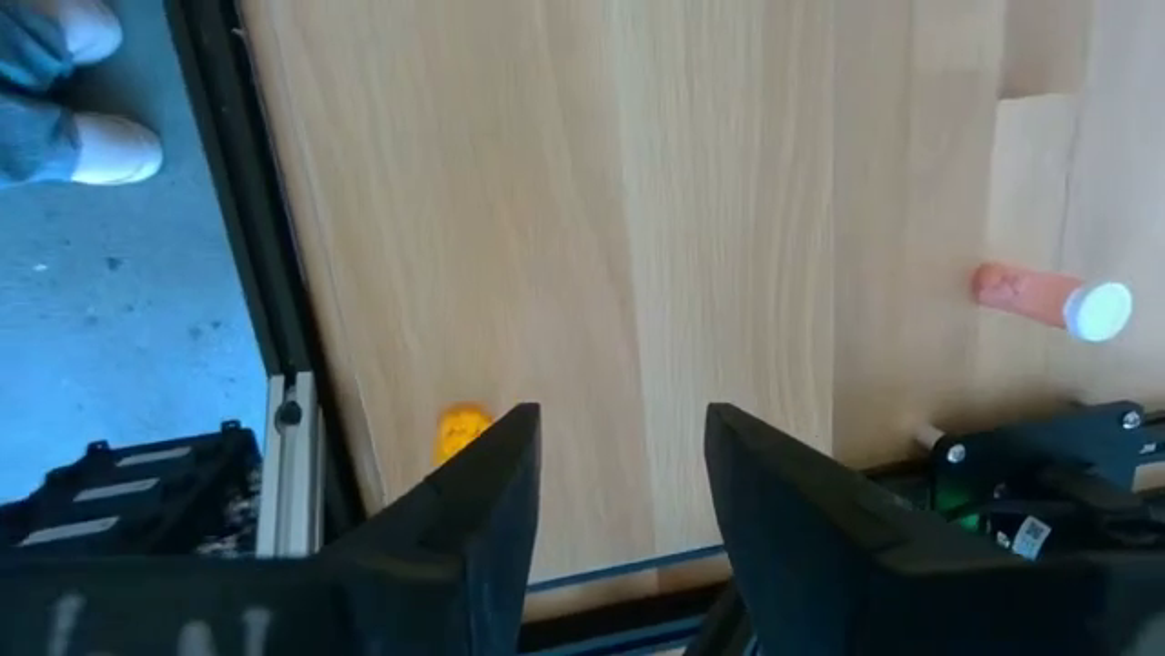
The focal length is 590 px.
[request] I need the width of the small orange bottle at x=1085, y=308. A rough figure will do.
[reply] Maybe 2 centimetres.
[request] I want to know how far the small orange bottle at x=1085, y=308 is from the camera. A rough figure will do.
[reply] About 25 centimetres.
